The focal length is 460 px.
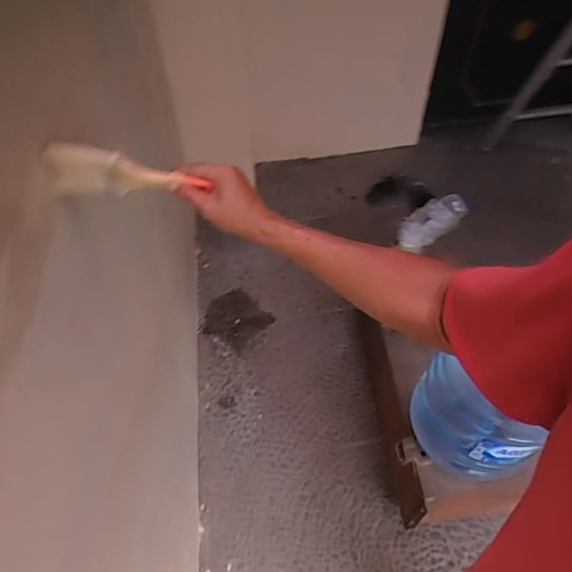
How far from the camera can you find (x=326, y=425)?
144.1 cm

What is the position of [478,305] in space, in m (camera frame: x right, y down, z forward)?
(0.145, 0.015, 0.349)

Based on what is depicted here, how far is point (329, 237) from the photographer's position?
53.2cm

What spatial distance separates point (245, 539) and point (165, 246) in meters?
0.959

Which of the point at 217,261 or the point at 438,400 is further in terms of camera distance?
the point at 217,261

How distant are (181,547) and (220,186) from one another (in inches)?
43.12

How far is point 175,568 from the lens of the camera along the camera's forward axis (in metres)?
1.213

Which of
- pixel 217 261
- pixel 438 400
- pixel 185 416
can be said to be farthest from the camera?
pixel 217 261

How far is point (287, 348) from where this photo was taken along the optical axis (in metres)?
1.621

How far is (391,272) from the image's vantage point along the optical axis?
49.9cm

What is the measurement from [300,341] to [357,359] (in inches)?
8.19

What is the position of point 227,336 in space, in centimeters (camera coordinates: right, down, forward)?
(-20.6, 18.0, 163.9)

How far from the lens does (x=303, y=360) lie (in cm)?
159.5

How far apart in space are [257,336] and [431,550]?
830mm

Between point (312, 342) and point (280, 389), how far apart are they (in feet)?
0.690

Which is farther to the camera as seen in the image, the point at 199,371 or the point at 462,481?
the point at 199,371

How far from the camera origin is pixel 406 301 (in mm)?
481

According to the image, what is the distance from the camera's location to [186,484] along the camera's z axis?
137.9cm

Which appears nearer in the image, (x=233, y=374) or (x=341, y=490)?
(x=341, y=490)

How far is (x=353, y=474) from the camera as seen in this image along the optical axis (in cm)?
135.2

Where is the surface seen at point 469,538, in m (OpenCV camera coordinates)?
(0.496, 0.684, 1.250)

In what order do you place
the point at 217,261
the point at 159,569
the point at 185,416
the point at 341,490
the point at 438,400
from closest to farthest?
1. the point at 438,400
2. the point at 159,569
3. the point at 341,490
4. the point at 185,416
5. the point at 217,261

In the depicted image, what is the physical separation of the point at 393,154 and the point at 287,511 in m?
1.713
